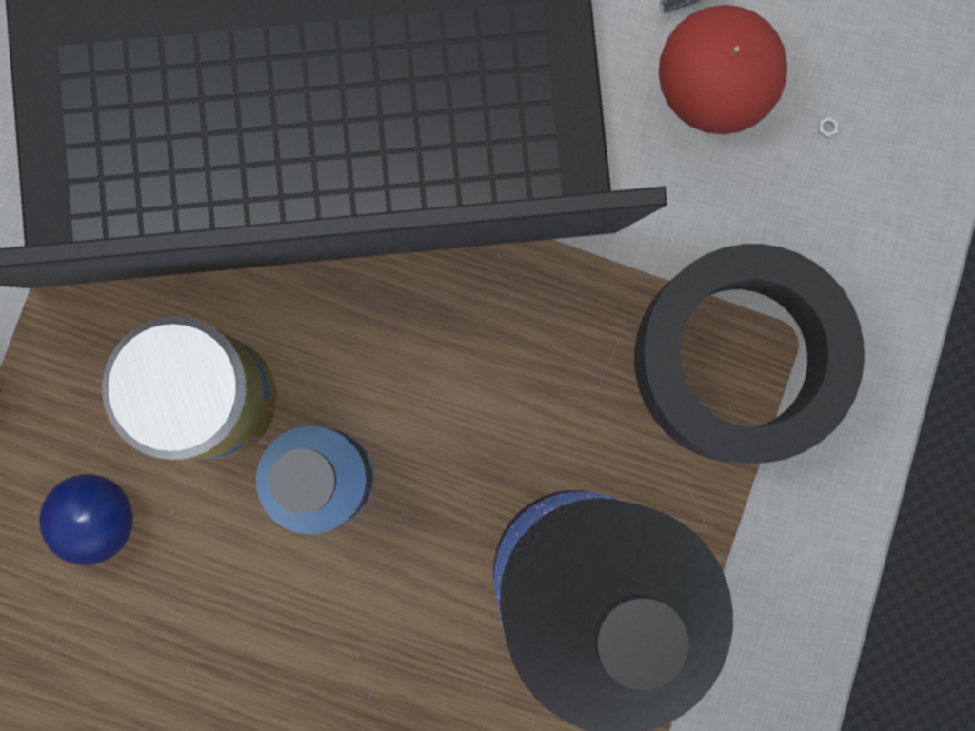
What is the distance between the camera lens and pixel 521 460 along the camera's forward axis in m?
0.80

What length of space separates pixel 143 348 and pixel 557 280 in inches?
9.34

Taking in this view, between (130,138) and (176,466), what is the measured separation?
0.585ft

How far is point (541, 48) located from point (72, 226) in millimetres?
270

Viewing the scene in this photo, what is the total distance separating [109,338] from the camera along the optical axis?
31.63 inches

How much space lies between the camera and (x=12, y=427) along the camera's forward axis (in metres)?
0.80

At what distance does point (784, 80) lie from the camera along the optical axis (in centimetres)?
77.4

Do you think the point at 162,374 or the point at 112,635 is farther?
the point at 112,635

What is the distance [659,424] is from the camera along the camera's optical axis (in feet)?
2.63

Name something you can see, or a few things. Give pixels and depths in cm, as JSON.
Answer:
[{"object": "can", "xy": [188, 391], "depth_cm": 68.0}]

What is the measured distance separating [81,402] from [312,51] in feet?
0.74

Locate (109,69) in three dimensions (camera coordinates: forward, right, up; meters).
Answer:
(0.799, -0.203, 0.159)

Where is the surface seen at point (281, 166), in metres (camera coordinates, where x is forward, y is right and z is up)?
(0.798, -0.111, 0.107)

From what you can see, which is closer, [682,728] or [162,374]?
[162,374]

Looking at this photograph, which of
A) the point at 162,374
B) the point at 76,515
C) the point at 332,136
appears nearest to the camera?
the point at 162,374

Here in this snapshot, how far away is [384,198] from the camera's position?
0.80 m

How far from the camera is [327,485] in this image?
683 millimetres

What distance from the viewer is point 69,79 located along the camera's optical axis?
80.0 centimetres
